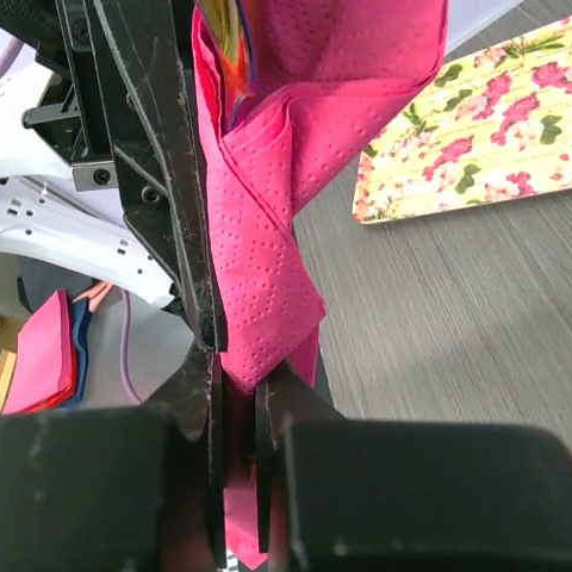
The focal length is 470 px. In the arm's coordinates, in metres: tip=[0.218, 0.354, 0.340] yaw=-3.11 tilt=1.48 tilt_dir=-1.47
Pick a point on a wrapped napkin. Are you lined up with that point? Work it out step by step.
Wrapped napkin: at (271, 238)
Going straight down, the gripper lands at: (497, 491)
Gap right in the picture ~ 0.045 m, ignoring height (the point only appears left of the landing spot because of the viewpoint)
Gap up in the picture ~ -0.011 m, ignoring height (the point only appears above the landing spot because of the viewpoint)
Picture right, in the arm's axes = (cos(yaw), sin(yaw)) = (cos(-3.11), sin(-3.11)) = (-1.000, -0.032)
Picture up, in the arm's axes = (-sin(yaw), cos(yaw)) = (0.032, -1.000)
Move = gap right * picture right + gap up * picture up = 0.045 * (-1.000, -0.032) + (-0.011) * (0.032, -1.000) = (-0.045, 0.010) m
Goal = tip + move = (0.218, 0.354) + (-0.045, 0.010) = (0.173, 0.364) m
Distance to move = sqrt((-0.045)**2 + 0.010**2) = 0.046 m
Lined up (within 0.02 m)? 0.046 >= 0.02, so no
